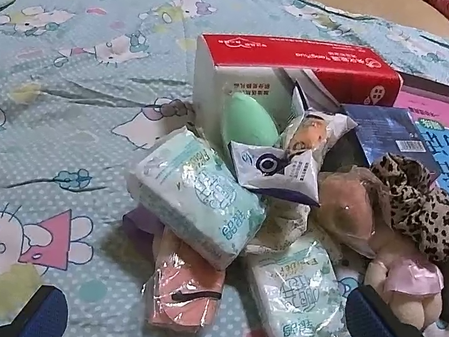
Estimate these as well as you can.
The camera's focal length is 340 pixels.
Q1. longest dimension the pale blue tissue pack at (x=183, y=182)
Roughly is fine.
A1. ~0.07 meters

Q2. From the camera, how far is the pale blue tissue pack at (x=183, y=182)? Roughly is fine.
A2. ~0.18 meters

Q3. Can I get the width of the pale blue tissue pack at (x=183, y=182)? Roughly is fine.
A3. ~0.05 meters

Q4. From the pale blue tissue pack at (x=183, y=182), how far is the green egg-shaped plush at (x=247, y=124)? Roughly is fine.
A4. ~0.07 meters

